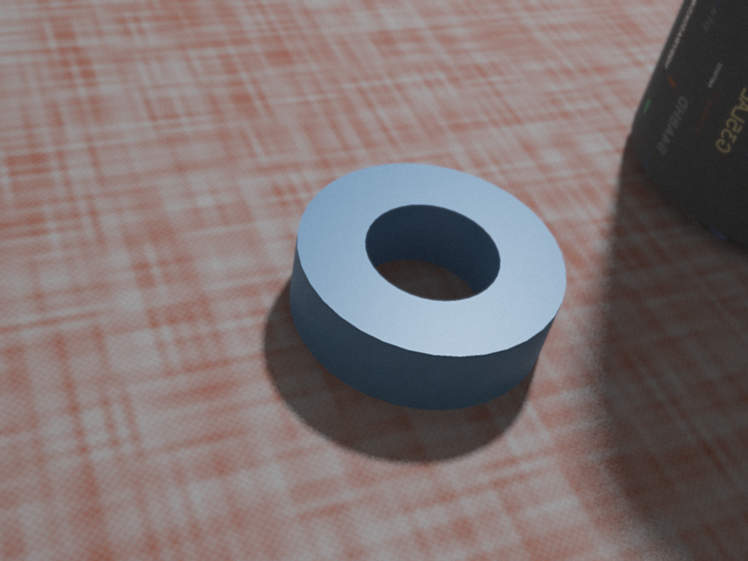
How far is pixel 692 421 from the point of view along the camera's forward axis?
22.4cm

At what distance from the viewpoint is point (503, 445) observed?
21.1 centimetres

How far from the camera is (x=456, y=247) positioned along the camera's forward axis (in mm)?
241

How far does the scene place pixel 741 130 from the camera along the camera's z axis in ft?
0.808

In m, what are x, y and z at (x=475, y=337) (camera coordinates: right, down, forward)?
(0.022, 0.012, 0.206)

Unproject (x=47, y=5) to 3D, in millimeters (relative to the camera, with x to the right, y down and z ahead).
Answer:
(-103, -86, 302)

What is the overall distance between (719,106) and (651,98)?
0.031m

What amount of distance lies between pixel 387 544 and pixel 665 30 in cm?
24.2

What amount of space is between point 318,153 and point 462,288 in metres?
0.061

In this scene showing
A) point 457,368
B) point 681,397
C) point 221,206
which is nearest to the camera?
point 457,368

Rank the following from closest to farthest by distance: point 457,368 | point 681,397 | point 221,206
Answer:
point 457,368
point 681,397
point 221,206

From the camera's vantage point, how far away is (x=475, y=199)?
0.781 feet

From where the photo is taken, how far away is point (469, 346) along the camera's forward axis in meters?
0.204

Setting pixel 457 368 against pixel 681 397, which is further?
pixel 681 397

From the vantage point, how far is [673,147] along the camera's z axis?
26.6 cm

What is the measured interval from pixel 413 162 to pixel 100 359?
0.109 meters

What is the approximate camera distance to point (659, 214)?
0.907 feet

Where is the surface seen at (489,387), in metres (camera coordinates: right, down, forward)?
(0.026, 0.024, 0.214)

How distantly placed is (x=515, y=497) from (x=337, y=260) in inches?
2.53

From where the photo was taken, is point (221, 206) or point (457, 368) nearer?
point (457, 368)

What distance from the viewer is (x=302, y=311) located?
0.218 m

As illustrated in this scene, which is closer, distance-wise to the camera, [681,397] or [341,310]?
[341,310]
